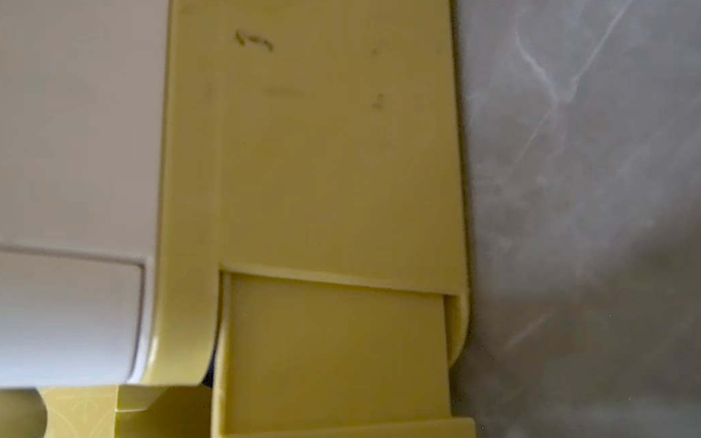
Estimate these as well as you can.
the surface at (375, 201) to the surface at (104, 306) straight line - 5.8 centimetres.
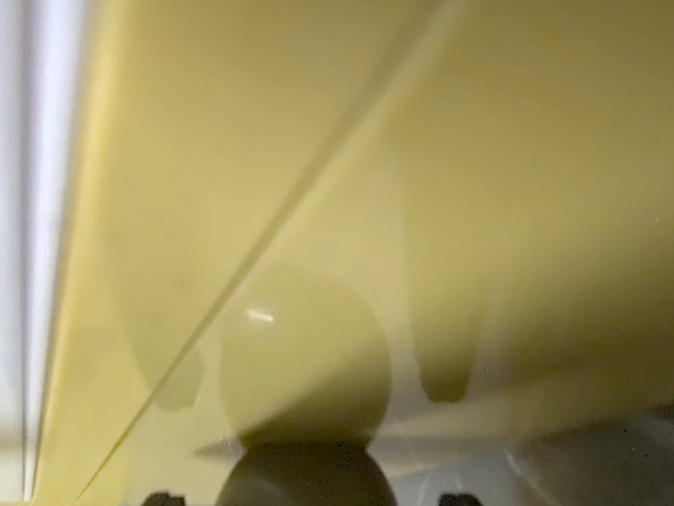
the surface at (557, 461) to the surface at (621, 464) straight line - 1.2 centimetres.
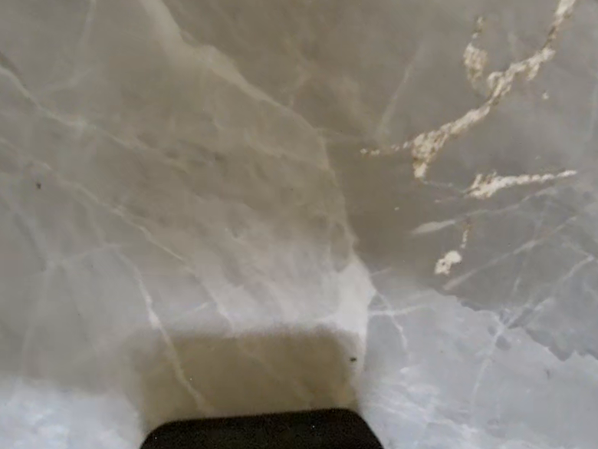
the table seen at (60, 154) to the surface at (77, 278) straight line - 2.6 centimetres.
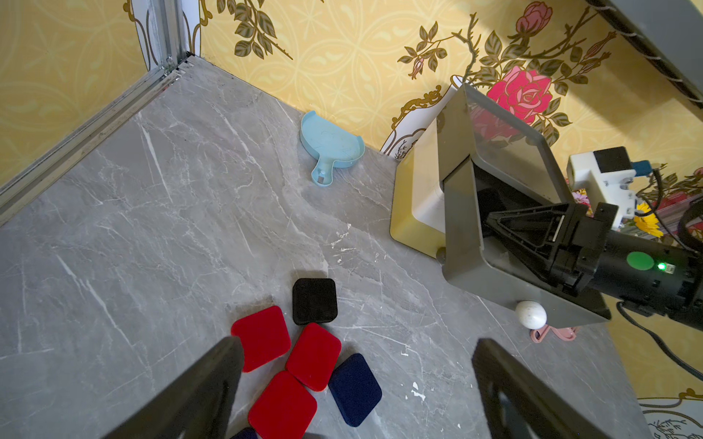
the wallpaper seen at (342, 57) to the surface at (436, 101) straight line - 20.9 centimetres.
